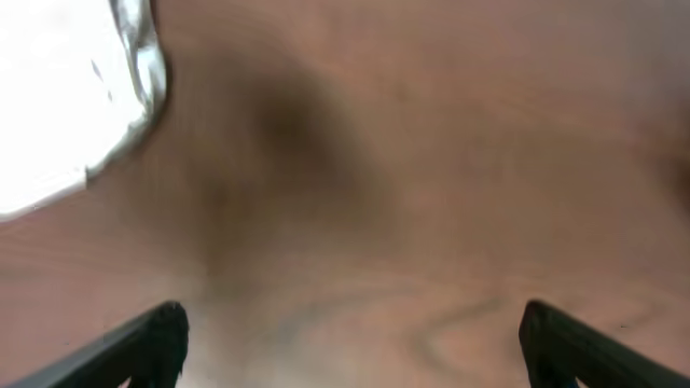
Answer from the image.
The spot at (381, 319) or the spot at (207, 338), farther from camera?
Options: the spot at (381, 319) | the spot at (207, 338)
Answer: the spot at (381, 319)
The spot at (57, 101) or the spot at (325, 275), farther from camera?
Options: the spot at (57, 101) | the spot at (325, 275)
Answer: the spot at (325, 275)
What depth would a depth sensor at the camera report for the spot at (384, 323)?
Options: 550 mm | 278 mm
Answer: 278 mm
What's the range from the camera to the spot at (385, 307)?
Options: 281 mm | 158 mm
Answer: 281 mm
I'd like the distance from the camera to the spot at (51, 248).
Options: 225 mm | 79 mm | 133 mm
Answer: 225 mm
If you measured straight from the spot at (57, 101) to the spot at (385, 307) with a ruler, what would you get?
Options: 367 mm | 255 mm | 527 mm
Answer: 255 mm
In three-dimensional space, how far apart are the spot at (381, 319) and the spot at (51, 248)?
Options: 76 mm | 413 mm | 133 mm | 235 mm
Answer: 235 mm
How far is the spot at (325, 275) from the spot at (207, 338)?
Options: 48 mm | 93 mm
Answer: 93 mm
